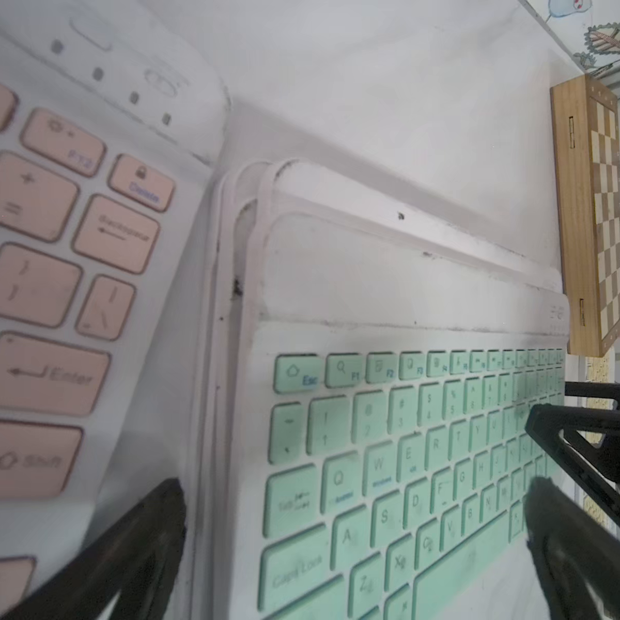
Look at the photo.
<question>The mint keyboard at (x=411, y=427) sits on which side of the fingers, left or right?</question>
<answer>Right</answer>
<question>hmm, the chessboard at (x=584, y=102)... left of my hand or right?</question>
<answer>Right</answer>
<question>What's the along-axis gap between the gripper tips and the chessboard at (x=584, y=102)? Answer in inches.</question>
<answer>Around 11.1 in</answer>
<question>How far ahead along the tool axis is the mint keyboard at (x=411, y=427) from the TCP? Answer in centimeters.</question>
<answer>Around 3.1 cm</answer>
